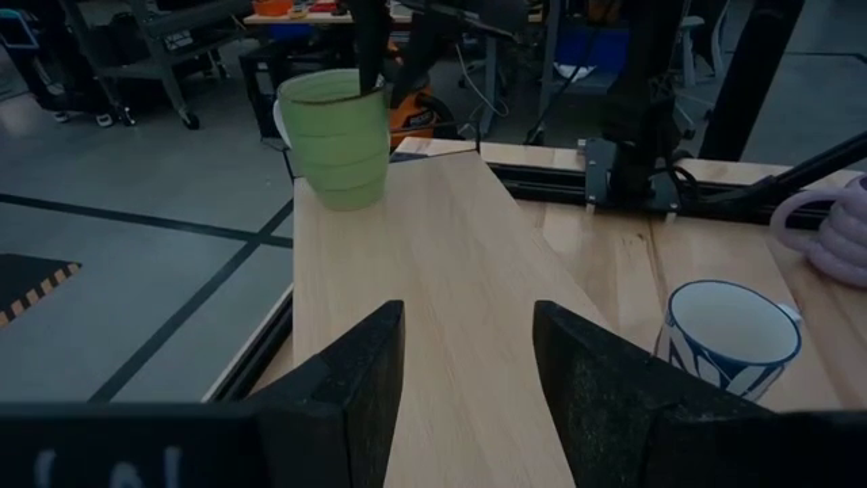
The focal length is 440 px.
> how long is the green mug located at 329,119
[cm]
It's about 12.0 centimeters long.
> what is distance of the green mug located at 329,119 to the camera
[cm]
About 33.4 centimeters from the camera.
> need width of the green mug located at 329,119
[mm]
The green mug located at 329,119: about 82 millimeters.
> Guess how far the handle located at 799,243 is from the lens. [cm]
Its depth is about 51.5 centimeters.
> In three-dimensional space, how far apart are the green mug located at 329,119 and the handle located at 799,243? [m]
The distance is about 0.551 meters.
